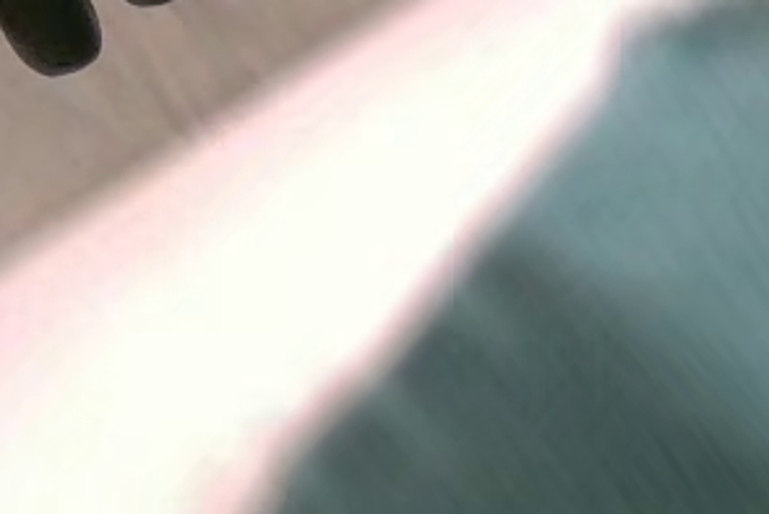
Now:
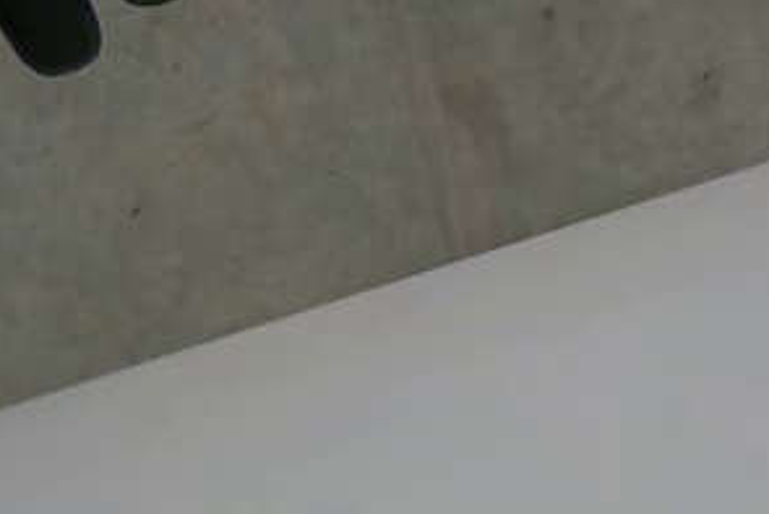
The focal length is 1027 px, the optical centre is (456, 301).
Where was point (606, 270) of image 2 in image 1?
[338, 99]
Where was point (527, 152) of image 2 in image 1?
out of view
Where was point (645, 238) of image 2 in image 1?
[376, 54]
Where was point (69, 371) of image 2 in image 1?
out of view
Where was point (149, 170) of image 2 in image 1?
out of view
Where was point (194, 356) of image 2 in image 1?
out of view
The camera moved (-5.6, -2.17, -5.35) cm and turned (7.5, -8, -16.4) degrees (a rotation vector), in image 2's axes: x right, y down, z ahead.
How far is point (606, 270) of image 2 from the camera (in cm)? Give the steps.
Match in image 1: (338, 99)
Lens distortion: small
Without the rotation = (338, 99) rotated by (-7.5, 8, 16.4) degrees = (523, 230)
Disparity in x = 523 - 606 = -83 px
Pixels from centre = 523 - 456 = 67 px
Depth = (focal length · move right - pixels from centre · move ahead) / disparity = (1027 · (-5.6) - 67 · (-5.35)) / (-83) = (-5751.2 - (-358.45)) / (-83) = -5392.75 / (-83) = 65.0 cm
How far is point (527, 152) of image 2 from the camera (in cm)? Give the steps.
Match in image 1: out of view, so can't triangulate
Depth by eye ≈ 73.9 cm
